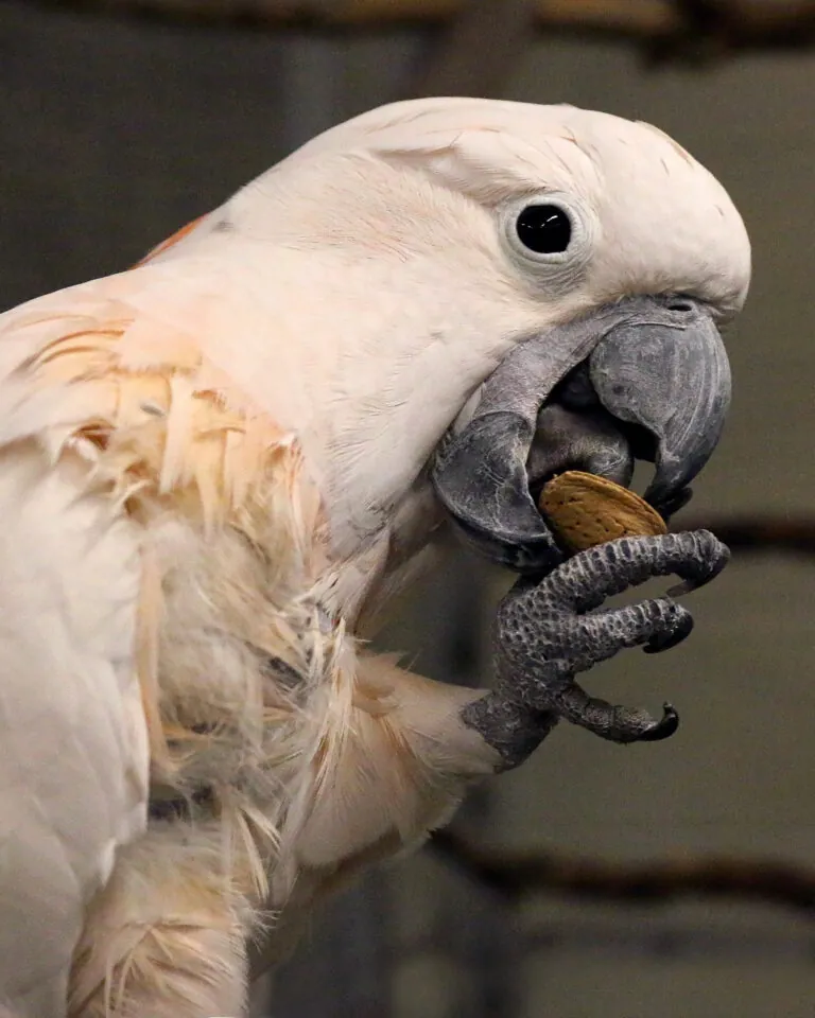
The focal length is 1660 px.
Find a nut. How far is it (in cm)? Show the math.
Pixel: (595, 511)
Opposite edges: (539, 501), (664, 524)
Size in pixels = √((664 - 539)² + (524 - 501)²) = 127 px
Actual size ≈ 2.6 cm
Depth = focal length · actual size / size in pixels = 1660 · 2.6 / 127 = 34.0 cm
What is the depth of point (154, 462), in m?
0.32
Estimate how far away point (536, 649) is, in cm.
34.6
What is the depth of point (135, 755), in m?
0.31
